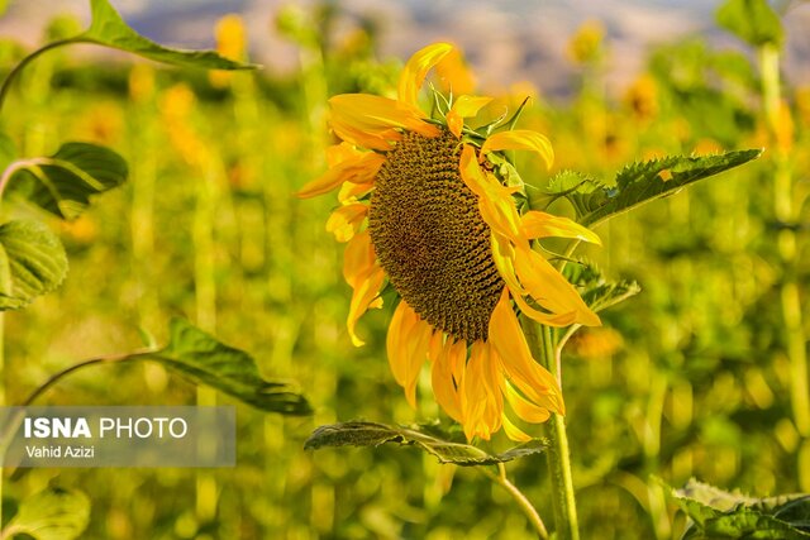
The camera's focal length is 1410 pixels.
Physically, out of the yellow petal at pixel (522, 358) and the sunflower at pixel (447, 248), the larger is the sunflower.
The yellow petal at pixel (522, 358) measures 2.1 cm across.
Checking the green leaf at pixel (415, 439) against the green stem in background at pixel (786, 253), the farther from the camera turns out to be the green stem in background.
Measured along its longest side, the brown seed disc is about 14.6 cm.
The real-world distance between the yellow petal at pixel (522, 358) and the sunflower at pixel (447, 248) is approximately 9.5 cm.
